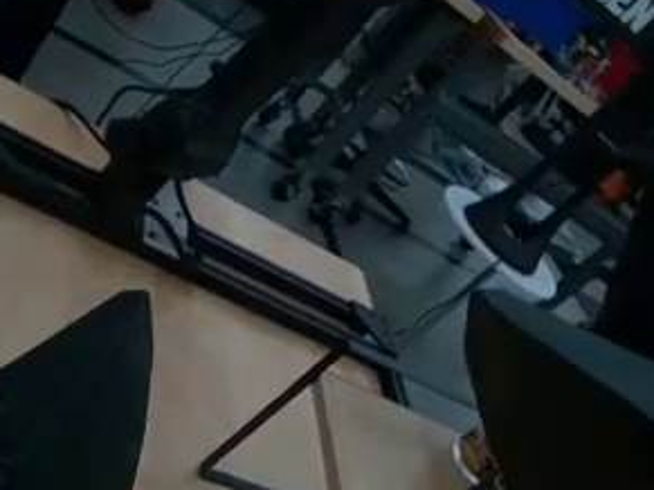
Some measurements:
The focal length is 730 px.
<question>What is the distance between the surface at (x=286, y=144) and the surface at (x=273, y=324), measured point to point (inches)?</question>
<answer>My estimate is 96.5 in.</answer>
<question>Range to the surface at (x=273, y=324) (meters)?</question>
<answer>Approximately 0.793 m.</answer>
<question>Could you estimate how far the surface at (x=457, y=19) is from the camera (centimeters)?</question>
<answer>253.7 cm, roughly.</answer>
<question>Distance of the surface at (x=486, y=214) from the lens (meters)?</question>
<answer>Estimated at 2.003 m.</answer>
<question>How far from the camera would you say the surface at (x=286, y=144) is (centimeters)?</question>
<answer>The camera is 318.3 cm from the surface at (x=286, y=144).</answer>
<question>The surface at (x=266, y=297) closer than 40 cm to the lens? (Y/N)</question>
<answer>N.</answer>
